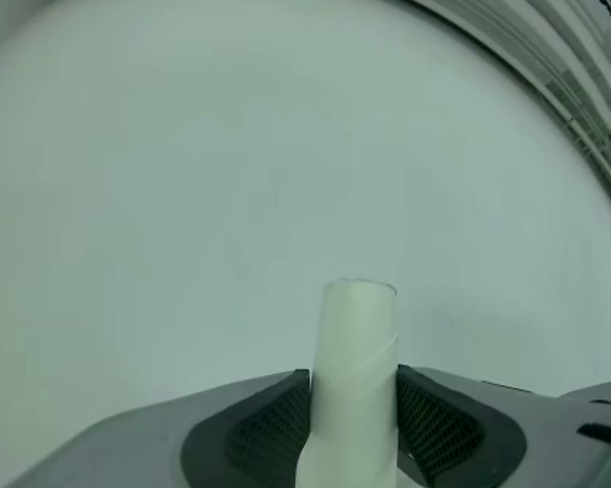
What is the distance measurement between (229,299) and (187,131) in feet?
0.790

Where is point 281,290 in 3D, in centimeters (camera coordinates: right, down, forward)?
(-2.6, 4.8, 22.7)

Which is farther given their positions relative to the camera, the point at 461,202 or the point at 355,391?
the point at 461,202

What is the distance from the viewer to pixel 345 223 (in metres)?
0.259

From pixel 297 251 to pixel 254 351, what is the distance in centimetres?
11.4

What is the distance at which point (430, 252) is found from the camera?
264 millimetres

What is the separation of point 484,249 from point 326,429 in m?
0.351

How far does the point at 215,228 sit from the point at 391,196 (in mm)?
228

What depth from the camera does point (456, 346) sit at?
0.742 ft

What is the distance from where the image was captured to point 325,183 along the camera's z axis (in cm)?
27.5

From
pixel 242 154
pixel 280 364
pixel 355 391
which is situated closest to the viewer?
pixel 355 391

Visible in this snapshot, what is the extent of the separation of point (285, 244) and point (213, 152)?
0.521 feet

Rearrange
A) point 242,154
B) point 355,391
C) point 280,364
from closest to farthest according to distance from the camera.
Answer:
point 355,391 → point 280,364 → point 242,154

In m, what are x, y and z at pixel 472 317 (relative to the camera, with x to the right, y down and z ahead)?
(0.234, 0.104, 0.242)

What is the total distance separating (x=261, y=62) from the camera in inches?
13.96

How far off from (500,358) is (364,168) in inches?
14.16

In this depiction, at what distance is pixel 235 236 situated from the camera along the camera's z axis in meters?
0.242

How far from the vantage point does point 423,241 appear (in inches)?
10.55

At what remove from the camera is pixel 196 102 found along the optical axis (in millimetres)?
303

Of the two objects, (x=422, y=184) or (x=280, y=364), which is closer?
(x=280, y=364)

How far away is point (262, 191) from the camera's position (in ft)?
0.864

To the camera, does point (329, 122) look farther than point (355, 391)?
Yes

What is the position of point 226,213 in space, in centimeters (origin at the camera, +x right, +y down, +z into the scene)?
(-9.1, -3.5, 25.0)
